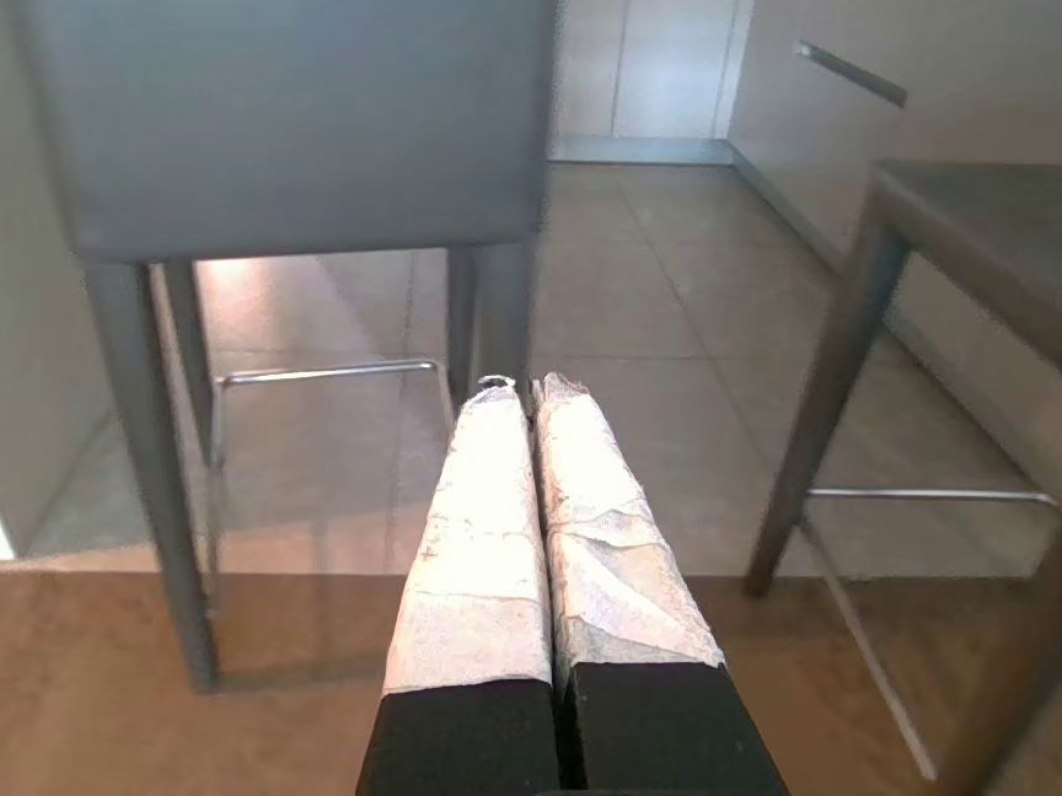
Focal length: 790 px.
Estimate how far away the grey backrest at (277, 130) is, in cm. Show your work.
Actual size ≈ 35.3 cm
Edge pixels: (47, 130), (548, 130)
Apparent size = 548 − 47 = 501 px
Distance = focal length × actual size ÷ apparent size = 790 × 35.3 ÷ 501 = 55.7 cm
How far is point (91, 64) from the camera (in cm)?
51.4
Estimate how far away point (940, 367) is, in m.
1.38
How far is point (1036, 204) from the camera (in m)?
0.63
